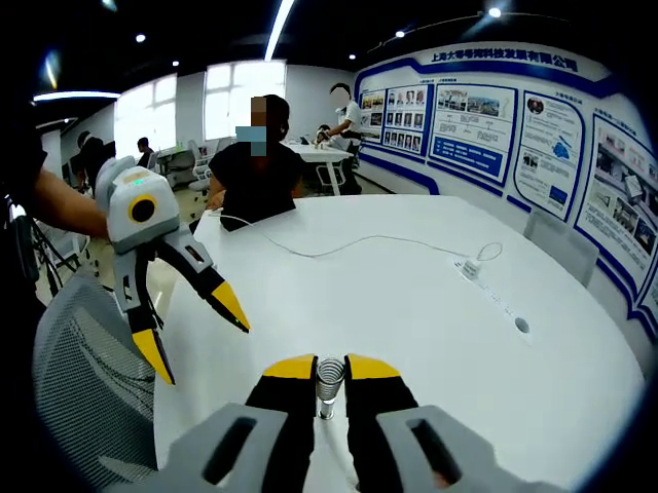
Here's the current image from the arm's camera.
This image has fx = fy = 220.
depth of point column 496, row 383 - 0.197 m
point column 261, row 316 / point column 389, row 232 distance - 0.391 m
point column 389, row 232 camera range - 0.556 m
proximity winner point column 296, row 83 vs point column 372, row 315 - Point column 372, row 315
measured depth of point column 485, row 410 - 0.167 m
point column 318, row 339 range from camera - 0.274 m
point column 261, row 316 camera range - 0.298 m
